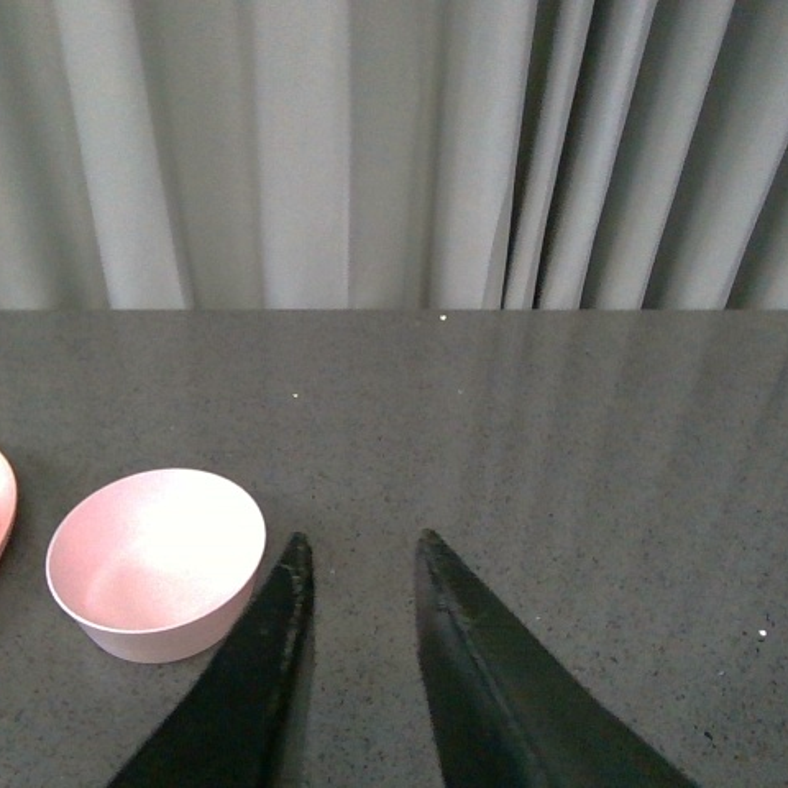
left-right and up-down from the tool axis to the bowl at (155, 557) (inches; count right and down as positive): [-4.1, 8.5]
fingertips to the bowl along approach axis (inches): 8.9
